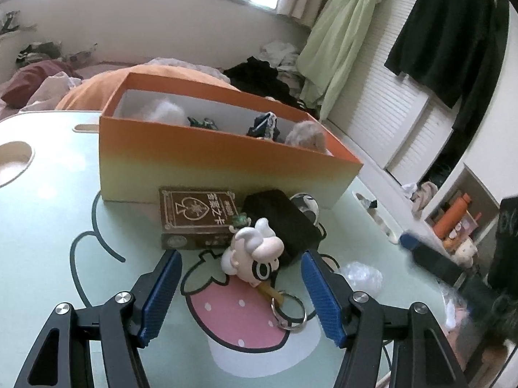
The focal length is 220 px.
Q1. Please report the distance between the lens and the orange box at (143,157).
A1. 13.2 cm

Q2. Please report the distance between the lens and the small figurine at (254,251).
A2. 12.3 cm

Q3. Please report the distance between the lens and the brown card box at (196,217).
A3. 14.2 cm

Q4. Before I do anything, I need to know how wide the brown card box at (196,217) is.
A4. 4.8 cm

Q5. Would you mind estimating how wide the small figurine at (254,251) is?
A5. 3.7 cm

